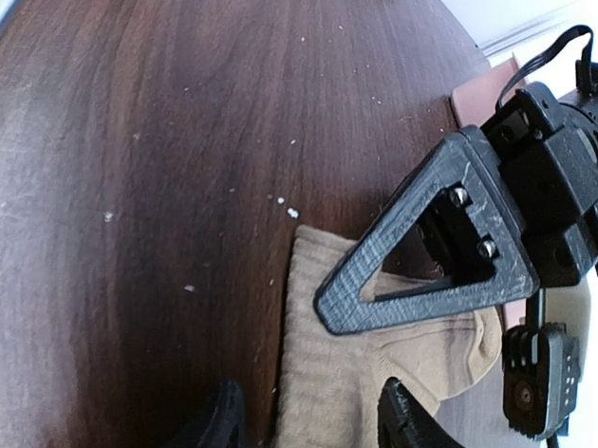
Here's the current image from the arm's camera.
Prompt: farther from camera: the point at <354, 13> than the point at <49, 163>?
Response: yes

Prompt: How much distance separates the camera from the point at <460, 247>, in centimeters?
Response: 11.1 cm

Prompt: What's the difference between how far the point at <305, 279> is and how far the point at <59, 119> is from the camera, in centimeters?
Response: 4.5 cm

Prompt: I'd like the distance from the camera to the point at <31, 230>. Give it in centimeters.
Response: 6.8 cm

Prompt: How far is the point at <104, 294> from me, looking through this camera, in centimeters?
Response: 7.8 cm

